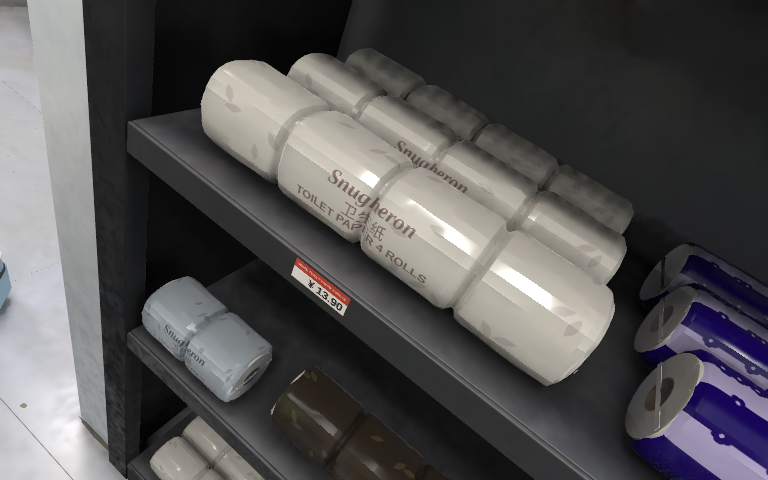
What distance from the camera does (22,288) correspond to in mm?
1473

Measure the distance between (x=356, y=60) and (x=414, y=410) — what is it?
66.7 cm

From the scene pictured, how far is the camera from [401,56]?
841 mm

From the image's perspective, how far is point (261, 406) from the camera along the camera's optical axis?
77.7 cm

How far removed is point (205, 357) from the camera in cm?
71.1

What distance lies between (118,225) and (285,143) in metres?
0.34

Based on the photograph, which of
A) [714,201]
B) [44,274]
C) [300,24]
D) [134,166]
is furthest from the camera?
[44,274]

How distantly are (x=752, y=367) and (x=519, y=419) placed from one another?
0.26 m

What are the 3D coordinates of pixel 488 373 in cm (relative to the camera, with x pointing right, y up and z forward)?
(10.5, -13.4, 43.8)

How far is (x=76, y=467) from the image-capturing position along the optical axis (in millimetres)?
1167

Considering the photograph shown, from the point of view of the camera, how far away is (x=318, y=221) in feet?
1.71

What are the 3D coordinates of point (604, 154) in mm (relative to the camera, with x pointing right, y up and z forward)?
(367, 142, 727)

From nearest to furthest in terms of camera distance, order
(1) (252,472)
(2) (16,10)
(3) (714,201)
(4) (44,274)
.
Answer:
1. (3) (714,201)
2. (1) (252,472)
3. (4) (44,274)
4. (2) (16,10)

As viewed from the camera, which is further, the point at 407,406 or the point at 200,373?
the point at 407,406

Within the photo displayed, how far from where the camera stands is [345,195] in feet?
1.49

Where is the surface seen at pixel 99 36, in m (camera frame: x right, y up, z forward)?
(-0.321, 0.229, 0.492)

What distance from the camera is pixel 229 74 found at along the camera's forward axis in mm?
493

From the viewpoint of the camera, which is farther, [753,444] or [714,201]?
[714,201]

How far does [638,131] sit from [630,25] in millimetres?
157

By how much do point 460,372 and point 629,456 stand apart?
183mm

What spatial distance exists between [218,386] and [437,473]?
0.38m

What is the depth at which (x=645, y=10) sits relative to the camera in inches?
24.69

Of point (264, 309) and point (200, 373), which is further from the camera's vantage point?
point (264, 309)
